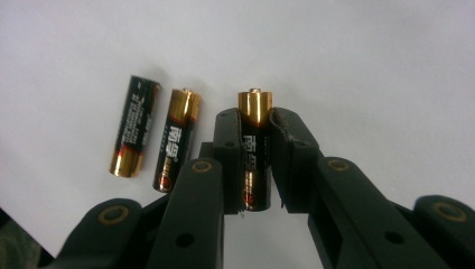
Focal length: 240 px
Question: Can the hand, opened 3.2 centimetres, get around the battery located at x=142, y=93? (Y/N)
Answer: Y

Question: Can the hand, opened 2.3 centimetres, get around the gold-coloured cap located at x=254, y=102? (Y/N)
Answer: Y

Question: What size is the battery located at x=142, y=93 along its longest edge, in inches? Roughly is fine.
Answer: I'd say 2 inches.

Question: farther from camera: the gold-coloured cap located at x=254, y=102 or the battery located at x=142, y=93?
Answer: Farther: the battery

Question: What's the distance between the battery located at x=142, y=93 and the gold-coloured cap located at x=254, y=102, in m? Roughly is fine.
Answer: approx 0.06 metres

